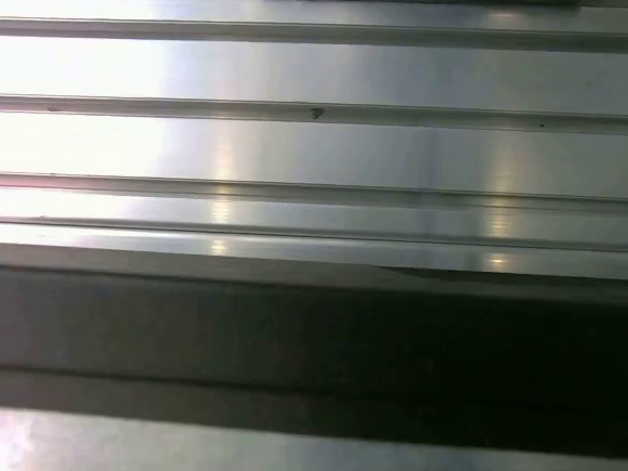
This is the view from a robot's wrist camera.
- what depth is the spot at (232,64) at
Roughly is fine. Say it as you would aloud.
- nine inches
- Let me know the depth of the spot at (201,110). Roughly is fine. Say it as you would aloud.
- nine inches
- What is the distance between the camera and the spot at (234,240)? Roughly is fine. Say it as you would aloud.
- nine inches
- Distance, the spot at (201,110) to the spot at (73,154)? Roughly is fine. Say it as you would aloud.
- three inches
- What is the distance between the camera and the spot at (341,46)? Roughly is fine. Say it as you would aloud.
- eight inches
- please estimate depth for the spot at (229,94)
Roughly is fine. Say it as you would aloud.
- nine inches
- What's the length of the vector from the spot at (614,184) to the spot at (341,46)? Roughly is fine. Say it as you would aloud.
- six inches
